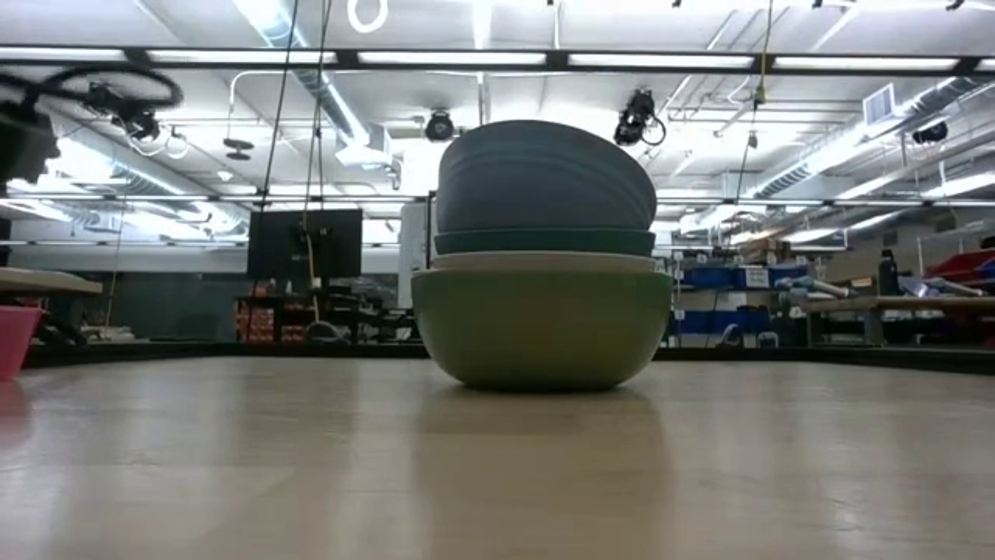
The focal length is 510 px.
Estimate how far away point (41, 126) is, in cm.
29.7
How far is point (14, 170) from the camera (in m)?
0.266
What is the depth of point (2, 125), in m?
0.254
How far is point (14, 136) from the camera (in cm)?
25.8
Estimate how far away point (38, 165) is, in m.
0.286
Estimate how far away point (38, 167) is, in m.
0.286
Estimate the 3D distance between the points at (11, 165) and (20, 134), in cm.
1.7
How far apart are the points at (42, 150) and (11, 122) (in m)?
0.029
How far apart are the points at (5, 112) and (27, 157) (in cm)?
4.5
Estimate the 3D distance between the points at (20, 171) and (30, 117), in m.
0.045
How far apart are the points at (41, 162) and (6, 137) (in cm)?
3.4
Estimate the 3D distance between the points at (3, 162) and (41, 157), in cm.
2.9
